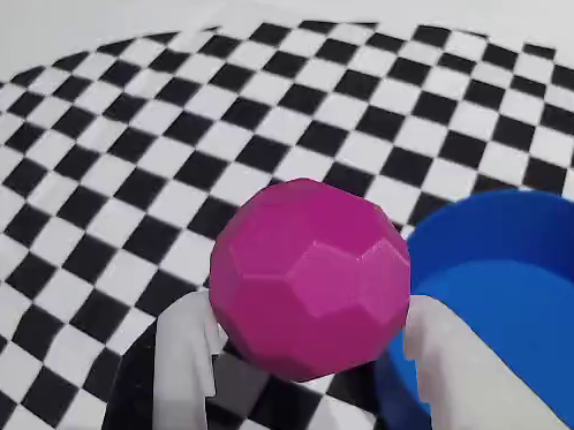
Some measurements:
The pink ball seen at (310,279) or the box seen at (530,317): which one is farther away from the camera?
the box
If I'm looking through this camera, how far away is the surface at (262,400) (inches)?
8.3 in
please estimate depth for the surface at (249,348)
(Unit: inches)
4.5 in
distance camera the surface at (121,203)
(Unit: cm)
26.9 cm
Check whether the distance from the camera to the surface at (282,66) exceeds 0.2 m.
yes
